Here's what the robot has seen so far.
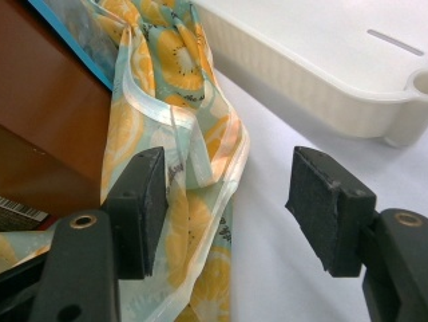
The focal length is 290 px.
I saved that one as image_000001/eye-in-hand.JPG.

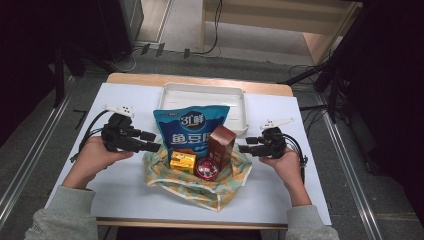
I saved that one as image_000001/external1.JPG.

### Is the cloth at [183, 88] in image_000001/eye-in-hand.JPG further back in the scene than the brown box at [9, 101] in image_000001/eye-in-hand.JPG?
Yes

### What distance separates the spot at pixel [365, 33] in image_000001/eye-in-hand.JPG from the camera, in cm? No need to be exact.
18 centimeters

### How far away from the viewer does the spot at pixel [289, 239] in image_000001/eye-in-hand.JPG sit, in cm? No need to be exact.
14 centimeters

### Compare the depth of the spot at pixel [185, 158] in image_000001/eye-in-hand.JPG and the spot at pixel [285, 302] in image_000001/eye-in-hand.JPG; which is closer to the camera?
The spot at pixel [185, 158] in image_000001/eye-in-hand.JPG

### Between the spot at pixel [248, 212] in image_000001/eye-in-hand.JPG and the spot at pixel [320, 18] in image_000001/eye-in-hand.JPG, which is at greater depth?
The spot at pixel [320, 18] in image_000001/eye-in-hand.JPG

